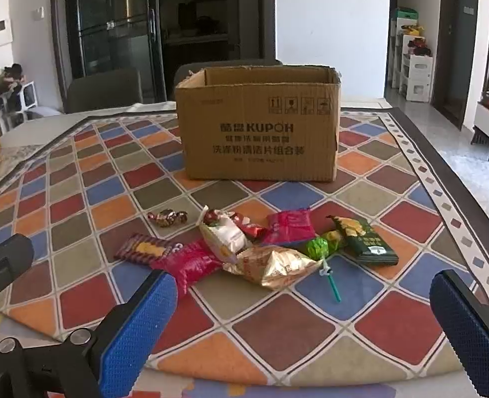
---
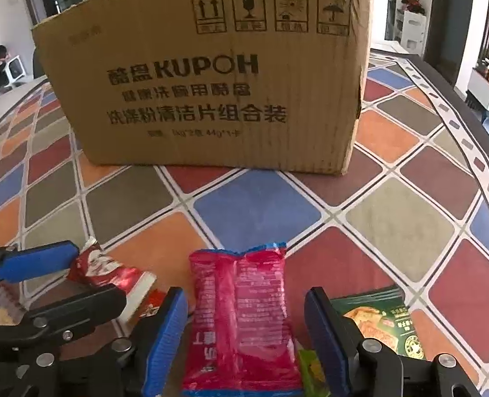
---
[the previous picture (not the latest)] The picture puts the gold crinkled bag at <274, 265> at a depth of 27.0 centimetres.
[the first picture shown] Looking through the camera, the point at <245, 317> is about 26.7 centimetres away.
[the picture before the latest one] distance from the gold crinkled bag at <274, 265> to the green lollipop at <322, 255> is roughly 6.1 centimetres
